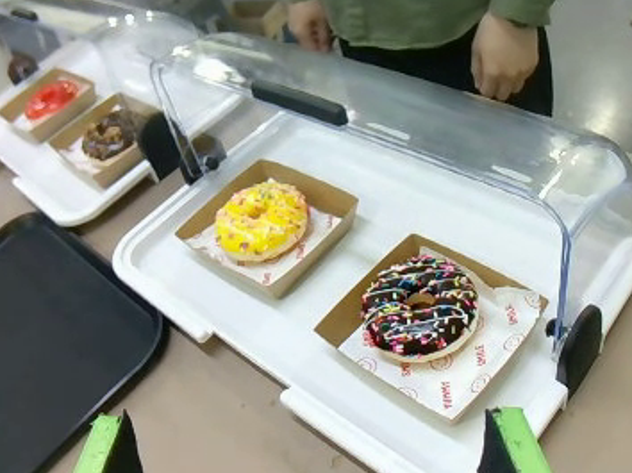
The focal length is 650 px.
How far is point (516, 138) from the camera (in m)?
0.414
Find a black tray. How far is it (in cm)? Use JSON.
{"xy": [31, 338], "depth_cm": 61.4}
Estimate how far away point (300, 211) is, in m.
0.613
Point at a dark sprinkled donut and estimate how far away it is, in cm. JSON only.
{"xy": [418, 307], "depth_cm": 50.2}
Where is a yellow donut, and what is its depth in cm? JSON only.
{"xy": [261, 222], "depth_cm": 61.2}
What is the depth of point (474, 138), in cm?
41.9
